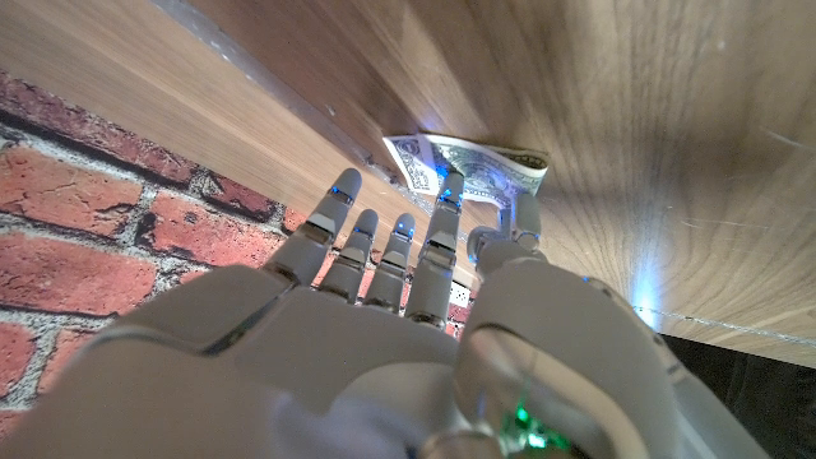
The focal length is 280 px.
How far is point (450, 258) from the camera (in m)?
0.125
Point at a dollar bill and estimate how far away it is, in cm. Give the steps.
Pixel: (502, 171)
Edges: (395, 159), (539, 182)
Span in pixels = √((539 - 395)² + (182 - 159)²) = 146 px
True span ≈ 8.0 cm
Distance = focal length · true span / span in pixels = 280 · 8.0 / 146 = 15.3 cm
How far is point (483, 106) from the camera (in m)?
0.114
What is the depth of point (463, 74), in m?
0.102
